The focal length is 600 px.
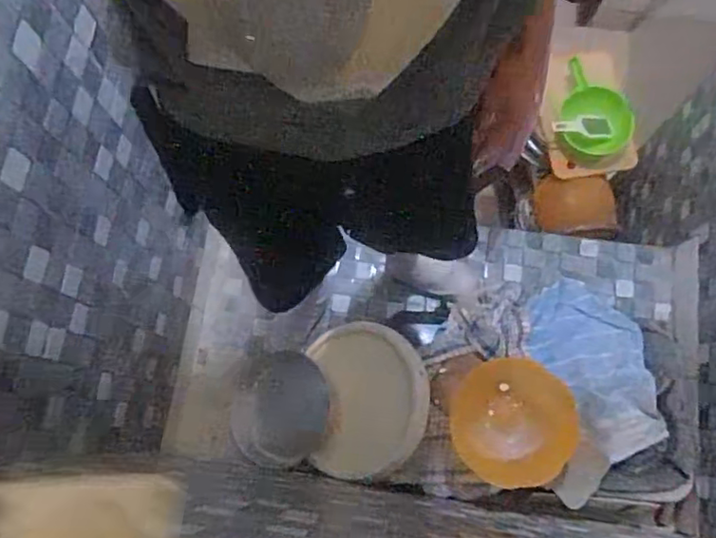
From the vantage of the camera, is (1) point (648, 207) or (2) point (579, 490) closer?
(2) point (579, 490)

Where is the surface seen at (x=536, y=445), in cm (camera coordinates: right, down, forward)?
(30.9, 30.6, 103.4)

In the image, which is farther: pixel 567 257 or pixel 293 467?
pixel 567 257

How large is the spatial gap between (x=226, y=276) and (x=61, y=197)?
0.65 metres

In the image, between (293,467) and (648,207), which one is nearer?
(293,467)

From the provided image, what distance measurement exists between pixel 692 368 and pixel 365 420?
25.93 inches

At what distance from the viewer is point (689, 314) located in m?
1.23

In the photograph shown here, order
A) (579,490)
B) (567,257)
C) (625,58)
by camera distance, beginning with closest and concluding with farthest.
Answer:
(579,490)
(567,257)
(625,58)

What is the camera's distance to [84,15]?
2.361ft

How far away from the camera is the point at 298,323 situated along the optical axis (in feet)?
4.28

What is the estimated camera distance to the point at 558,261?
53.56 inches

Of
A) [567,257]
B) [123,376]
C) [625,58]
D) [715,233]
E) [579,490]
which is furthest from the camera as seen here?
[625,58]

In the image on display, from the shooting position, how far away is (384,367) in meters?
1.20

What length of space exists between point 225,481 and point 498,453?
0.53 metres

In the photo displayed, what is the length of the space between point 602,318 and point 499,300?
0.691ft

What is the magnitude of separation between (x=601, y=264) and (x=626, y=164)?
40.4 centimetres

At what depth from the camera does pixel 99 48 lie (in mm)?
758

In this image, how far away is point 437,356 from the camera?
45.93 inches

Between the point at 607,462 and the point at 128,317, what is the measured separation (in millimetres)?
875

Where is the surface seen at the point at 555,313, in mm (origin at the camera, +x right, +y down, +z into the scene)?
(415, 93, 1253)

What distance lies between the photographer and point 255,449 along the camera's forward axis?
1192 millimetres

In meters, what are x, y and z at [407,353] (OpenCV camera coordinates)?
(0.099, 0.167, 1.184)

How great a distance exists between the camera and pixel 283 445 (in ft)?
3.89
